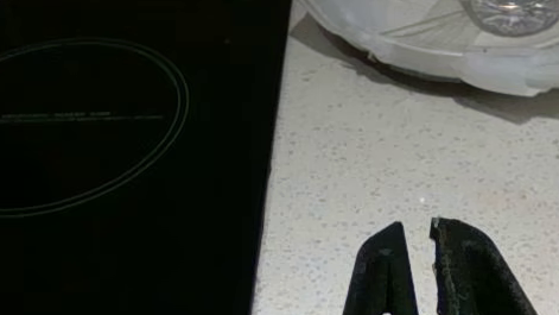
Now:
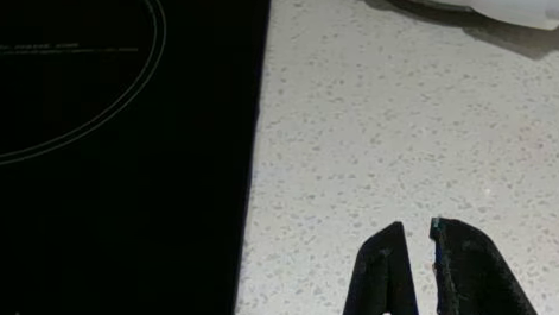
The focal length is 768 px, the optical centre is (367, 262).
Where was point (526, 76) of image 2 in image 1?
[510, 138]
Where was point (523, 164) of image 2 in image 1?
[509, 212]
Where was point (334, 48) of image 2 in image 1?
[338, 115]
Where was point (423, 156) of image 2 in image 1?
[418, 206]
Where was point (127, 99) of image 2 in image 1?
[153, 158]
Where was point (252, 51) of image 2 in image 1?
[265, 118]
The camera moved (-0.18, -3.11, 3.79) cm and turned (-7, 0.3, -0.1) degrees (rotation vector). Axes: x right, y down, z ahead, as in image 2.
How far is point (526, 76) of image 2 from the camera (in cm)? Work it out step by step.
Match in image 1: (510, 138)
Lens distortion: small
With the camera's turn undone = (510, 138) rotated by (7, -0.3, 0.1) degrees = (510, 40)
Shift in y = 40 - 76 = -36 px
Pixels from centre = 40 - 262 = -222 px
Depth = (focal length * move down - pixels from centre * move ahead) / shift = (768 * (-3.11) - (-222) * 3.79) / (-36) = (-2388.48 - (-841.38)) / (-36) = -1547.1 / (-36) = 43.0 cm
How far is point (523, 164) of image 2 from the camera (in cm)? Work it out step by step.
Match in image 1: (509, 212)
Lens distortion: small
With the camera's turn undone = (509, 212) rotated by (7, -0.3, 0.1) degrees = (507, 117)
Shift in y = 117 - 164 = -47 px
Pixels from centre = 117 - 262 = -145 px
Depth = (focal length * move down - pixels from centre * move ahead) / shift = (768 * (-3.11) - (-145) * 3.79) / (-47) = (-2388.48 - (-549.55)) / (-47) = -1838.93 / (-47) = 39.1 cm
